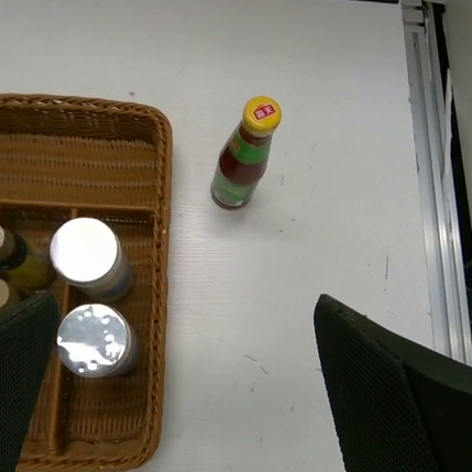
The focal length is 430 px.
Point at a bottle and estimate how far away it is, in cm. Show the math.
Pixel: (240, 172)
Edge pixels: (227, 142), (266, 162)
Size in pixels = sqrt((266 - 227)**2 + (162 - 142)**2) = 44 px
True size ~ 4.3 cm
Depth = focal length * true size / size in pixels = 430 * 4.3 / 44 = 42.0 cm
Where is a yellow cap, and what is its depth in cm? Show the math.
Pixel: (262, 111)
Edge pixels: (243, 113), (281, 113)
Size in pixels = 281 - 243 = 38 px
True size ~ 3.2 cm
Depth = focal length * true size / size in pixels = 430 * 3.2 / 38 = 36.2 cm
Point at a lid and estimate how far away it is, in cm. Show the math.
Pixel: (94, 340)
Edge pixels: (94, 304), (94, 376)
Size in pixels = 376 - 304 = 72 px
True size ~ 5.8 cm
Depth = focal length * true size / size in pixels = 430 * 5.8 / 72 = 34.6 cm
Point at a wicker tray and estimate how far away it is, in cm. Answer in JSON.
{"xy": [24, 162], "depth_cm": 53.2}
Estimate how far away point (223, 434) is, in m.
0.489
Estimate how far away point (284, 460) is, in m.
0.488
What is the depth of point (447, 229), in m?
0.570
